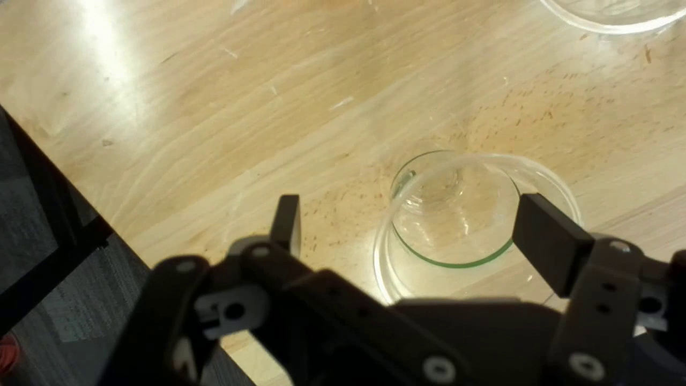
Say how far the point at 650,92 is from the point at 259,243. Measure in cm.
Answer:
I'd say 28.1 cm.
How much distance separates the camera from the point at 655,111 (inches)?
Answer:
Looks like 10.4 in.
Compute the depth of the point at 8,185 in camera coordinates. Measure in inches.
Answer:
46.3 in.
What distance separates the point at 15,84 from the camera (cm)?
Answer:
Somewhere near 24.9 cm.
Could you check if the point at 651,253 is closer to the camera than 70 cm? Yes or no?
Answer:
yes
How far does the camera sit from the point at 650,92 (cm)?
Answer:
That's 26.0 cm.
